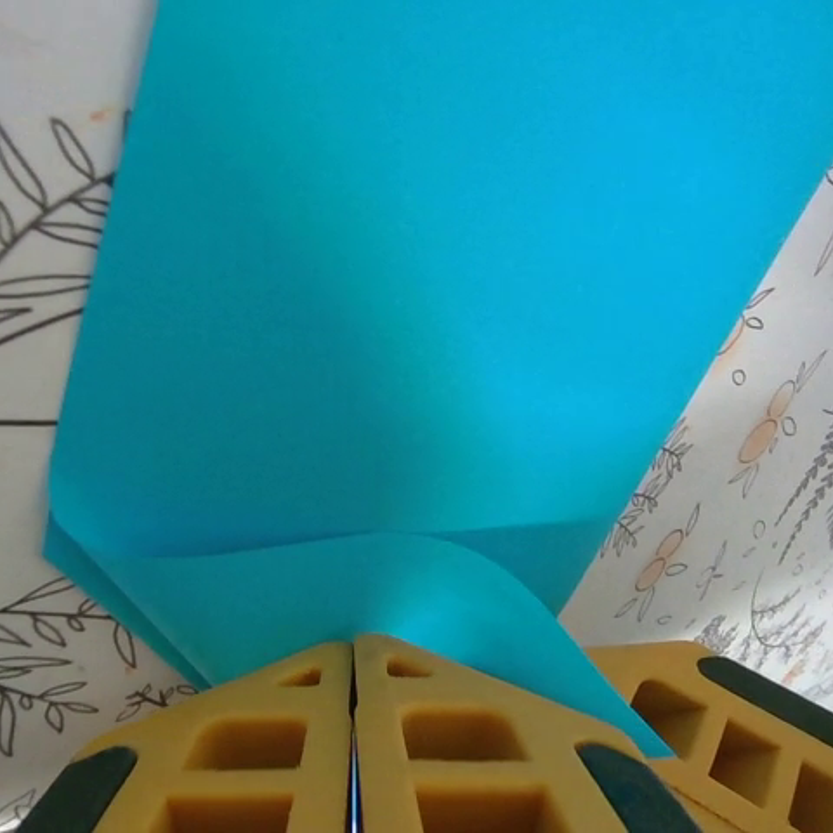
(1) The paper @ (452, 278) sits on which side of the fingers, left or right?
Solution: Right
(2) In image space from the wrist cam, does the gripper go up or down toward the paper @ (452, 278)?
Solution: Up
